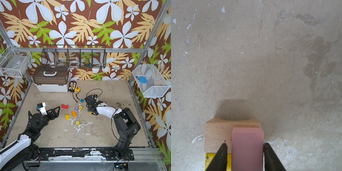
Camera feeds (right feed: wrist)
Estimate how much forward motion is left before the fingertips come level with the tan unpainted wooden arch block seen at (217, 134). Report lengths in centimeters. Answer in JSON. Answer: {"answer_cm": 1.6}
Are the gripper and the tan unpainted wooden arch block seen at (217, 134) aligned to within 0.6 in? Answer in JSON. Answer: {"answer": false}
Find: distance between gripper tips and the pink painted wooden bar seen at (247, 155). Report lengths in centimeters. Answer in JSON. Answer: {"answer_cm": 0.5}
